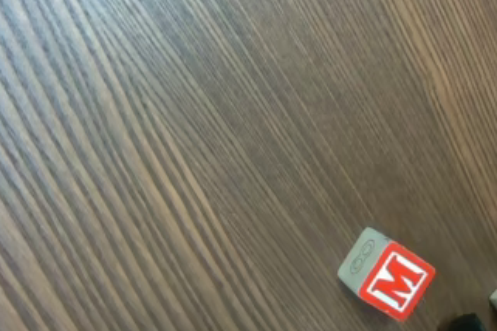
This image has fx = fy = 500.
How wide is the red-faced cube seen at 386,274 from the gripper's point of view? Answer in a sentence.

A gripper closing on the red-faced cube seen at 386,274 needs an opening of about 39 millimetres.

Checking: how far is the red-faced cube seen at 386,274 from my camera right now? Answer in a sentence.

Relative to the camera, the red-faced cube seen at 386,274 sits at a depth of 233 millimetres.

